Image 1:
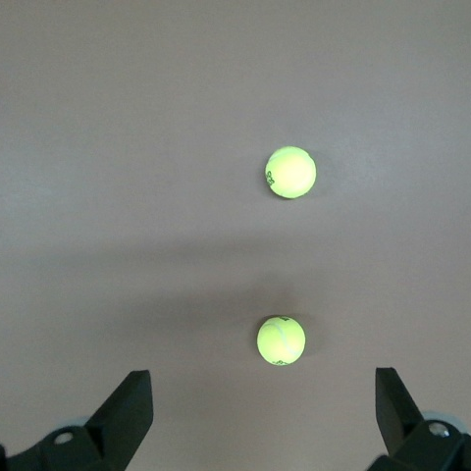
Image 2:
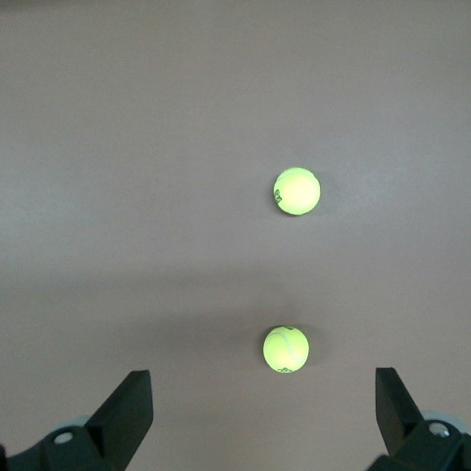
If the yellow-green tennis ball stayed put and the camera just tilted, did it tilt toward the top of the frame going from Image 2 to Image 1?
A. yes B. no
B. no
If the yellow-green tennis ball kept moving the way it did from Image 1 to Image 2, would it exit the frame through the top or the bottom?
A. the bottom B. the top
A. the bottom
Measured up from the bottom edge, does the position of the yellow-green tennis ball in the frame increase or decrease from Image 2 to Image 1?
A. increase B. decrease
A. increase
